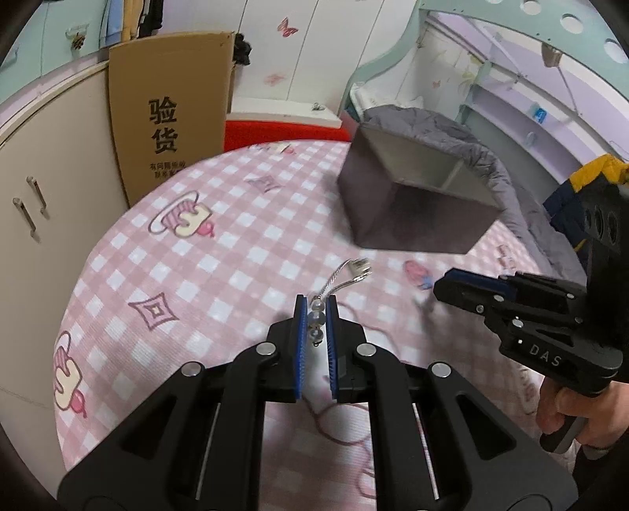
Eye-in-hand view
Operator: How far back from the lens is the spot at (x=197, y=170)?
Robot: about 0.203 metres
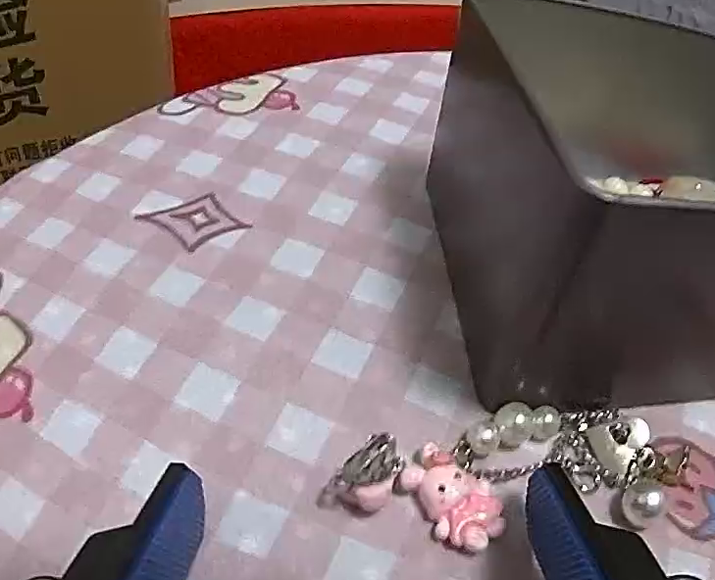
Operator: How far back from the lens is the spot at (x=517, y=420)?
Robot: about 0.131 metres
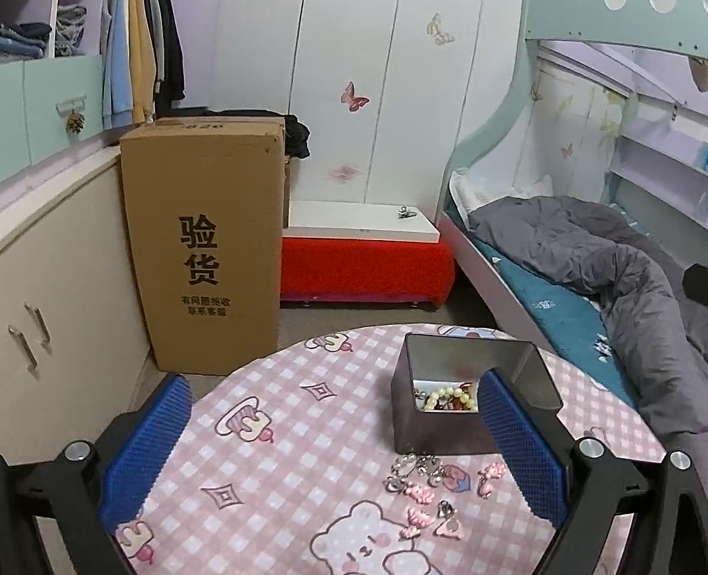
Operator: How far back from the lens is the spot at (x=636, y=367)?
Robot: about 0.732 metres
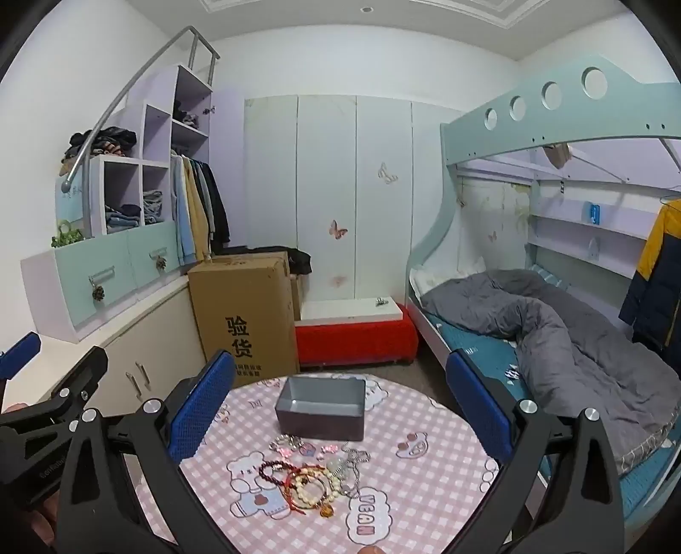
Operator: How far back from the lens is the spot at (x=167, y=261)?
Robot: about 1.040 metres
